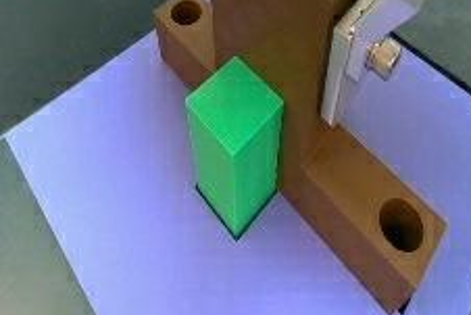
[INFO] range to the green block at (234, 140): 12.7 centimeters.
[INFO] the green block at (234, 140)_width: 3.8 centimeters.
